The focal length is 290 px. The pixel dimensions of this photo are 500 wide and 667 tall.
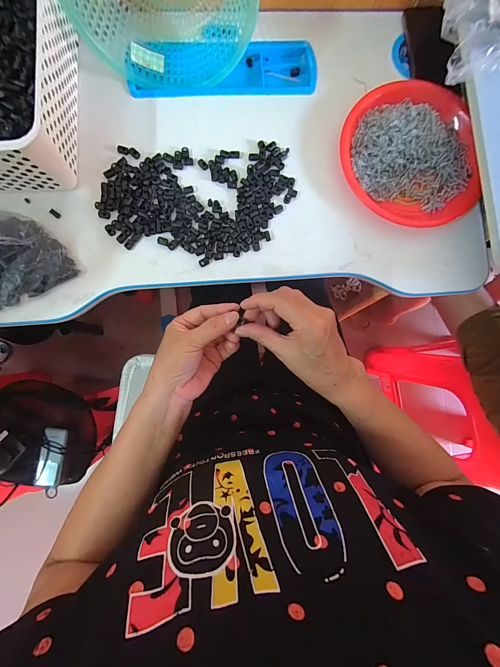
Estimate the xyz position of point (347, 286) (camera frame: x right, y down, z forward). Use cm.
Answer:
(35.7, -17.4, 105.0)

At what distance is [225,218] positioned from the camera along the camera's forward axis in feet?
1.416

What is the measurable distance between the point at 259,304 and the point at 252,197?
0.798 ft

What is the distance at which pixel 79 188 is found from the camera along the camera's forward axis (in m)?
0.423

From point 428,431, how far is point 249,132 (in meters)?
1.319

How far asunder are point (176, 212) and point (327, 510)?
1.359 ft

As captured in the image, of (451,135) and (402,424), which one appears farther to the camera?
(451,135)

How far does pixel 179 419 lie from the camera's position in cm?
31.3

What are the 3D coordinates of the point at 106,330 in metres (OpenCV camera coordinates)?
(-0.524, -0.010, 1.044)

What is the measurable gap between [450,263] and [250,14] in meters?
0.457

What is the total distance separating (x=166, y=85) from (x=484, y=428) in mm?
946

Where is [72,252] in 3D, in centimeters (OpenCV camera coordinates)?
(-26.0, -11.9, 42.0)

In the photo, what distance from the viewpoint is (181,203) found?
429 millimetres

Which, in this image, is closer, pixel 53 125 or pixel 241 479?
pixel 241 479

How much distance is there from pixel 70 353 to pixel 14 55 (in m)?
0.846

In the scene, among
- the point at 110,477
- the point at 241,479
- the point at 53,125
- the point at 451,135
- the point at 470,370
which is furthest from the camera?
the point at 470,370

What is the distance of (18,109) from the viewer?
36.4 centimetres

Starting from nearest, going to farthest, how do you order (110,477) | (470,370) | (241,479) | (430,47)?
(241,479) → (110,477) → (430,47) → (470,370)

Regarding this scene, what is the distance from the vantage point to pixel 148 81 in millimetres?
459

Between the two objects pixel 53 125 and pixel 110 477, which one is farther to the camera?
pixel 53 125

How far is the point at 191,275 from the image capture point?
42.6 centimetres

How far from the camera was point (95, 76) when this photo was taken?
0.453 m

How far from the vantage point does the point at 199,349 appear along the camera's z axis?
29.4 centimetres
